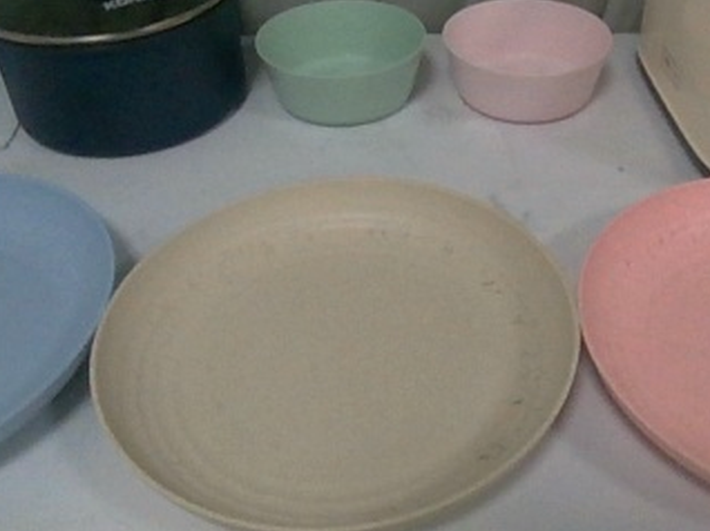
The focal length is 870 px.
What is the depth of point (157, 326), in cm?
43.0
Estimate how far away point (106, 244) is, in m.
0.456
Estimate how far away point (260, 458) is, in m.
0.380
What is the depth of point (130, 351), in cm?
41.0
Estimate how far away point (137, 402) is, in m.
0.393
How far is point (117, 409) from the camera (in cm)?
37.8
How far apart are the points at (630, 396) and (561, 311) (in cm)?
5.1
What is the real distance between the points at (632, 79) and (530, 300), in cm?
26.0
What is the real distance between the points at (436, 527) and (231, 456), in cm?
9.7
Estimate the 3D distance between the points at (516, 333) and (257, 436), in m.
0.134
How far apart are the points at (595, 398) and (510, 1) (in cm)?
36.6
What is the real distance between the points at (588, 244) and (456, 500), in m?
0.167
